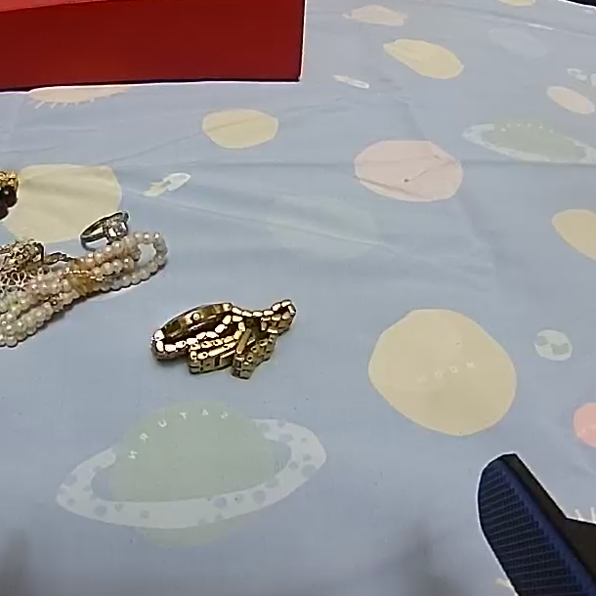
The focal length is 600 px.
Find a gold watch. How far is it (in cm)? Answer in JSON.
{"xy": [226, 338], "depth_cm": 18.3}
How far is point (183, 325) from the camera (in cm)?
18.0
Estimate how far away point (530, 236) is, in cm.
22.1
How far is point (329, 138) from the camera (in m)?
0.266
